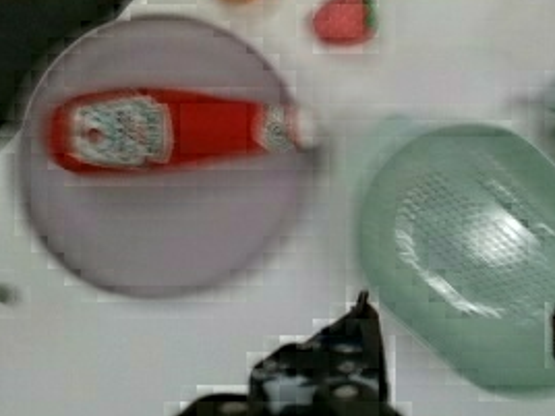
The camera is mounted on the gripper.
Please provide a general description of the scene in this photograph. A red bottle with a pale label and a white cap lies on a round greyish-purple plate atop a white surface. To the right is a pale green container with a mesh-like pattern inside, and a small red item with a touch of green is near the top edge. Part of a black gripper is visible at the bottom of the image.
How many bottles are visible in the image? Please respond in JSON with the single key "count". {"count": 1}
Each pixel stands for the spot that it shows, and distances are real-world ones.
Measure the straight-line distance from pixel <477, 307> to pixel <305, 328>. 0.156 meters
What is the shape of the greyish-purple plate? The plate is round.
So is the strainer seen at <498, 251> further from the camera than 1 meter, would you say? nope
